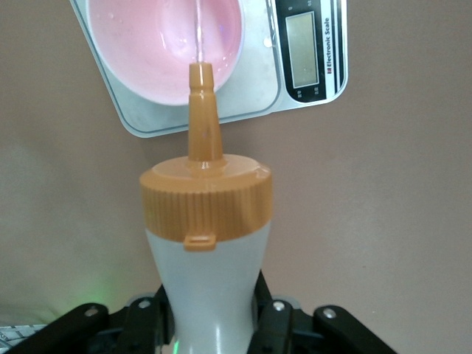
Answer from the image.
[request] distance from camera to the translucent whitish squeeze bottle at (207, 198)? Use a full sentence.
[reply] The translucent whitish squeeze bottle at (207, 198) is at a depth of 0.084 m.
[request] sideways move needed to align with the scale at (292, 64)? Use a full sentence.
[reply] Taken left-right from the claw, the scale at (292, 64) is located 0.056 m to the right.
[request] How far is it, along the gripper's heading, from the fingertips to the pink cup at (143, 38)? Use a full sentence.
[reply] The pink cup at (143, 38) lies ahead of the gripper tips, along the gripper axis, by 0.031 m.
[request] Give the along-axis distance from the fingertip plane to the scale at (292, 64). Use a full sentence.
[reply] Along the gripper's pointing direction, the scale at (292, 64) lies ahead of the fingertips by 0.085 m.
[request] L/R offset to the pink cup at (143, 38) from the tips? Use a full sentence.
[reply] The TCP must translate sideways to align with the pink cup at (143, 38), by 0.048 m to the left.
[request] Going by the picture from the wrist, should the gripper shift up or shift down to point at the scale at (292, 64)? Use a full sentence.
[reply] The gripper, to aim squarely at the scale at (292, 64), must move in the image up.
